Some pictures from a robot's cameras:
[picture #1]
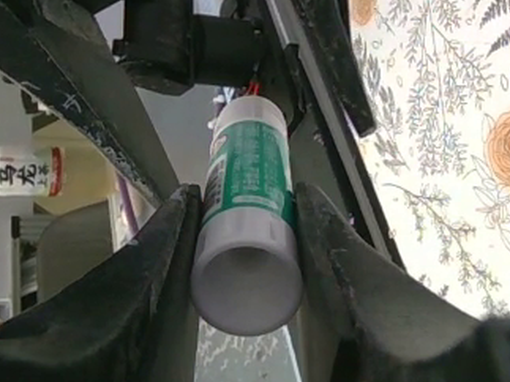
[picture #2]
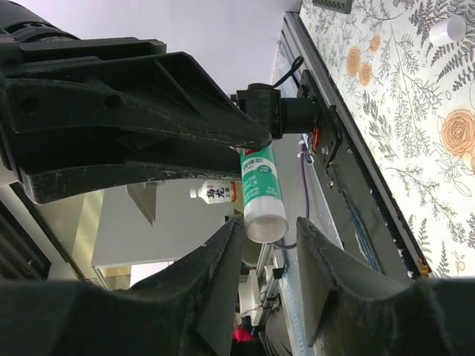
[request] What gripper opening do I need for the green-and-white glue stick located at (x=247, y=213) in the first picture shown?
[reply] 0.016 m.
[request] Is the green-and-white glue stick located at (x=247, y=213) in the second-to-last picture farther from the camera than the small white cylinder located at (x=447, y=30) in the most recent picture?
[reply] No.
